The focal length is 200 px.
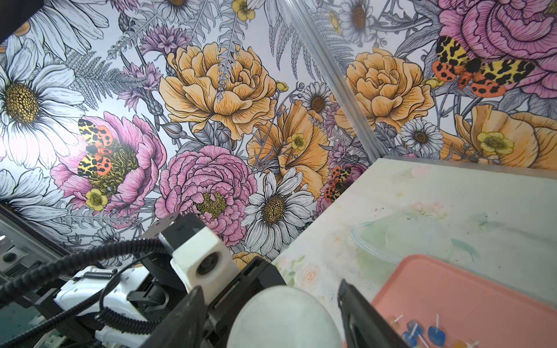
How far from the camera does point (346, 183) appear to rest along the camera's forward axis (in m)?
0.797

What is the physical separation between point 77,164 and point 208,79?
1.444ft

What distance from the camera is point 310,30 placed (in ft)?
2.085

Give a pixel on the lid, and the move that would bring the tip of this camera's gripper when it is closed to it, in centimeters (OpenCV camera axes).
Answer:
(283, 316), offset (0.4, 1.1, 0.1)

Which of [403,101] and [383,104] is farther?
[383,104]

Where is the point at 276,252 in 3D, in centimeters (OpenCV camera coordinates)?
(1.3, 26.0, 77.2)

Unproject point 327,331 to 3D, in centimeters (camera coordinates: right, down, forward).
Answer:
(2.6, 6.6, 9.2)

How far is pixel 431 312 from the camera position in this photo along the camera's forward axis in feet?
1.090

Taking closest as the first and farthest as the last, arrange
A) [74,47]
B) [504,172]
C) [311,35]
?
[504,172]
[74,47]
[311,35]

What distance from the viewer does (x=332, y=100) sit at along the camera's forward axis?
71.6cm

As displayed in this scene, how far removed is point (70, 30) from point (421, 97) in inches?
36.13

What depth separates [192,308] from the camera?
0.076 metres

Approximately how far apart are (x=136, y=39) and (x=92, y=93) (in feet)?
0.605

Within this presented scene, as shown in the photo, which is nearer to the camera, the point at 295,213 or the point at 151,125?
the point at 151,125

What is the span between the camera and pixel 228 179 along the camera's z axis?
0.674m

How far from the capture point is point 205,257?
14.3cm

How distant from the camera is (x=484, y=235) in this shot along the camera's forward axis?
1.201 ft

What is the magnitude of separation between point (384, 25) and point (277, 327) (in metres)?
0.616
